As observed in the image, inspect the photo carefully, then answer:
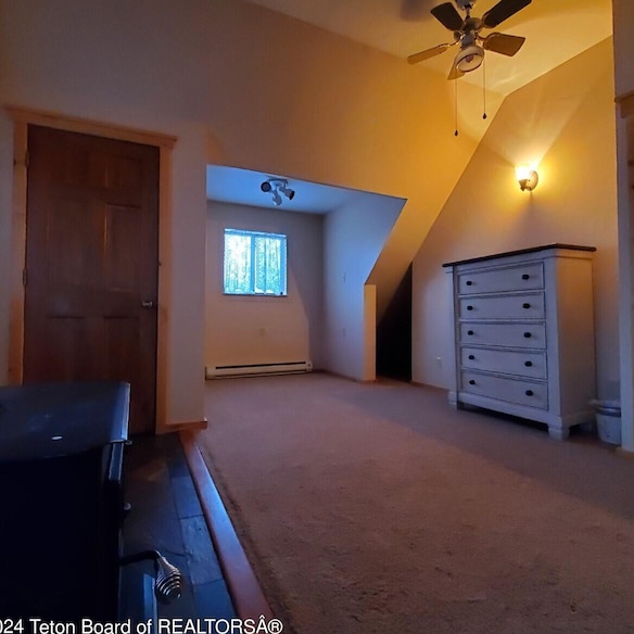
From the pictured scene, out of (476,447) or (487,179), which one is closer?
(476,447)

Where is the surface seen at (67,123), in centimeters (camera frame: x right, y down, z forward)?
(-149, -116, 214)

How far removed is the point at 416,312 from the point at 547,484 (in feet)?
9.09

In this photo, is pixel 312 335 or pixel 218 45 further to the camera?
pixel 312 335

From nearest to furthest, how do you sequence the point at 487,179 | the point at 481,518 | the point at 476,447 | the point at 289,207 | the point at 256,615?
the point at 256,615
the point at 481,518
the point at 476,447
the point at 487,179
the point at 289,207

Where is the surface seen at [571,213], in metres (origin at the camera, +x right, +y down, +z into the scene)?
(1.94, -0.79, 2.80)

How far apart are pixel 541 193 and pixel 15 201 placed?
3.72 m

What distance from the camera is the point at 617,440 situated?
2.26m

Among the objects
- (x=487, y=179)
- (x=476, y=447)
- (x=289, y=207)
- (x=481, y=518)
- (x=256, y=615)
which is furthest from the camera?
(x=289, y=207)

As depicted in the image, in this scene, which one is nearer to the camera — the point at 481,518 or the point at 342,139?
the point at 481,518

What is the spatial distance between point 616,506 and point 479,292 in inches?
66.0

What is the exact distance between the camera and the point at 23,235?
6.83ft

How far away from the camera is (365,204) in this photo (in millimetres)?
4413

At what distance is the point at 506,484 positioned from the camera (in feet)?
5.56

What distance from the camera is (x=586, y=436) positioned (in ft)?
7.93

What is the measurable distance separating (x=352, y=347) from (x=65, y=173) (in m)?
3.45

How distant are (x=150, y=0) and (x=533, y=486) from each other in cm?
322

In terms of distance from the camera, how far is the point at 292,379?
461cm

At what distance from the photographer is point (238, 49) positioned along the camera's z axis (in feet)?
7.51

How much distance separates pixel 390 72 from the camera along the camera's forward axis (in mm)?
2753

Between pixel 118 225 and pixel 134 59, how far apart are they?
0.99m

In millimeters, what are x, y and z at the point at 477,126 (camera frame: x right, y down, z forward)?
(1526, -1821, 3477)

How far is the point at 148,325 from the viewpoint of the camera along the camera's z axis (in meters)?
2.40
